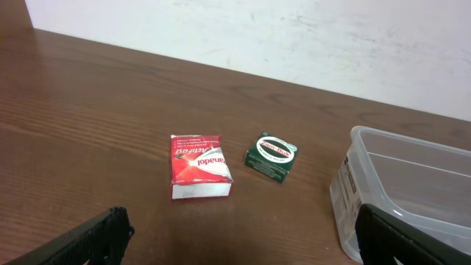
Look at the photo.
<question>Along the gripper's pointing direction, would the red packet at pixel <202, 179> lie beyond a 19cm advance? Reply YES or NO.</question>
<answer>NO.</answer>
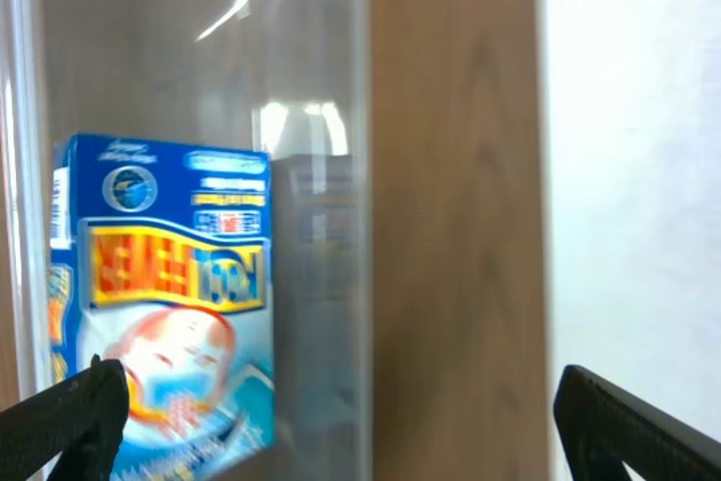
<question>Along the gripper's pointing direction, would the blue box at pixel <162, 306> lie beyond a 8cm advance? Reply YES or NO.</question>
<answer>YES.</answer>
